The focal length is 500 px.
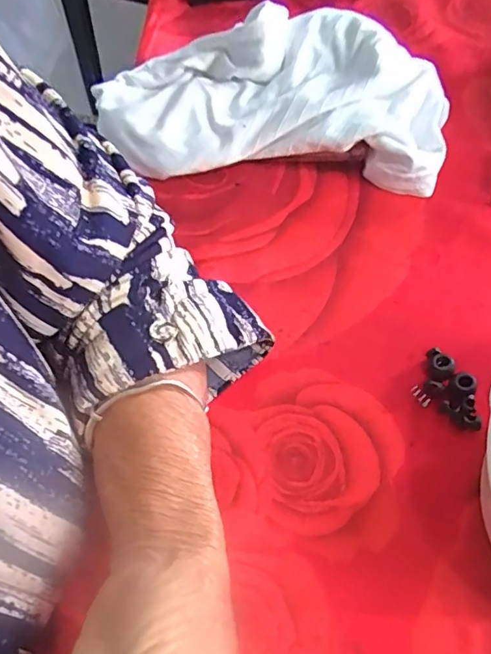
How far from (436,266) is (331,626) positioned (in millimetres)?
225

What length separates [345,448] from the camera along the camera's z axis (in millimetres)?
268

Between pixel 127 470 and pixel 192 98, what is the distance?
258 mm

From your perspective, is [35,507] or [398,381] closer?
[35,507]

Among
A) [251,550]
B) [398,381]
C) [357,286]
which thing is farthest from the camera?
[357,286]

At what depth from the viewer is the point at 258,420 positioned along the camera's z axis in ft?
0.927

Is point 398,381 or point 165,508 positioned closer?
point 165,508

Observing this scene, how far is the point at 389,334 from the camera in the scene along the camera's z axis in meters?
0.302

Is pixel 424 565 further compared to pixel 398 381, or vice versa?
pixel 398 381

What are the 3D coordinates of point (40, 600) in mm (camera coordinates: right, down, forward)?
(-90, 124, 225)

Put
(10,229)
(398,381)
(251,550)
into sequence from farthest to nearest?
1. (398,381)
2. (251,550)
3. (10,229)

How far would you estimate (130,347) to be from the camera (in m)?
0.256

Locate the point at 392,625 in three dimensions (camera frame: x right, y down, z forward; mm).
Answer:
(70, 144, 212)

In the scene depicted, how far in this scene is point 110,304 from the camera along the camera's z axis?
267mm

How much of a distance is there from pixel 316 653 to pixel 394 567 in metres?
0.055

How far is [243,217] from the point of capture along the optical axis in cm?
36.4

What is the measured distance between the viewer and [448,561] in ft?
0.725

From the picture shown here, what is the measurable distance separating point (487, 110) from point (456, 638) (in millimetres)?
365

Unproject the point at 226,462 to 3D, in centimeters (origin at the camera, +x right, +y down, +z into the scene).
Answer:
(-0.9, 7.7, 27.3)

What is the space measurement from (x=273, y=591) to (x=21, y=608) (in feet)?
0.361

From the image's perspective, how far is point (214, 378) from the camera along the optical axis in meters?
0.297

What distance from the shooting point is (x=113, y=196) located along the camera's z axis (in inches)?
10.20

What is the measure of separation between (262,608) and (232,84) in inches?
13.17
